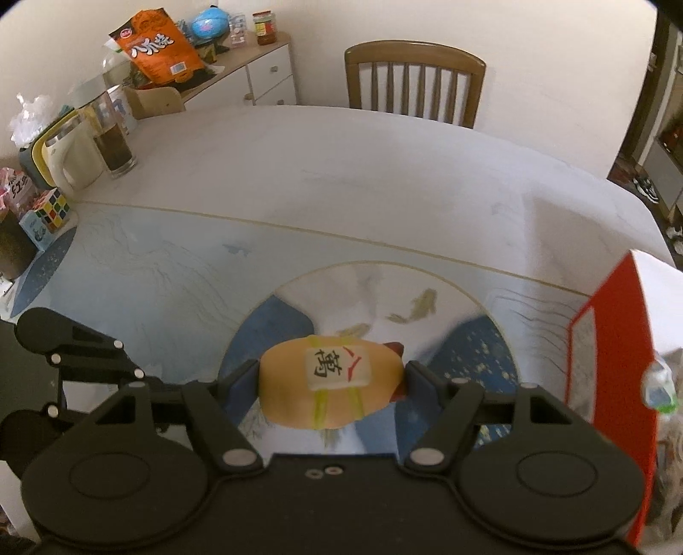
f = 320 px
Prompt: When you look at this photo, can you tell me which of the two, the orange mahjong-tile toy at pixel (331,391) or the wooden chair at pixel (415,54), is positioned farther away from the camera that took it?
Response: The wooden chair is the more distant one.

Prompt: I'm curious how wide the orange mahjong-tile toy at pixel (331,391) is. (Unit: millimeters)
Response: Somewhere near 40 mm.

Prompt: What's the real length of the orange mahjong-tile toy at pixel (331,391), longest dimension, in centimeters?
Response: I'd say 6.2 cm.

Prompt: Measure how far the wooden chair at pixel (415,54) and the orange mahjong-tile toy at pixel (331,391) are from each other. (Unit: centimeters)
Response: Around 106.1 cm, point to point.

